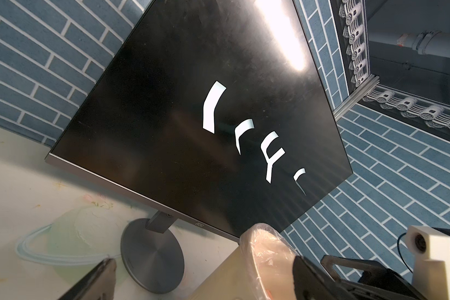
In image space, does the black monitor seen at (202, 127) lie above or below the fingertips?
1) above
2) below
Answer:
1
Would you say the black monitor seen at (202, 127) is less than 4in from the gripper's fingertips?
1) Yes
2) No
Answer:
2
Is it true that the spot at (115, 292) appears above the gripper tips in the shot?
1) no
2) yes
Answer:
1
